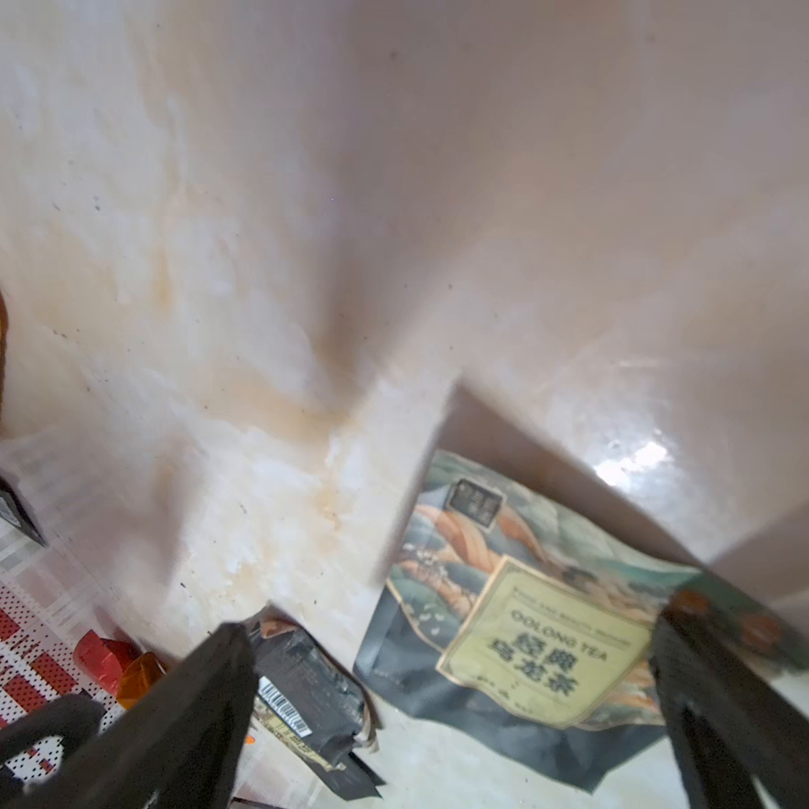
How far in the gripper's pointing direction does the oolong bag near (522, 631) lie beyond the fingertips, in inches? 0.5 inches or so.
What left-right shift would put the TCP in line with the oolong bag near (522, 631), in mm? About 17 millimeters right.
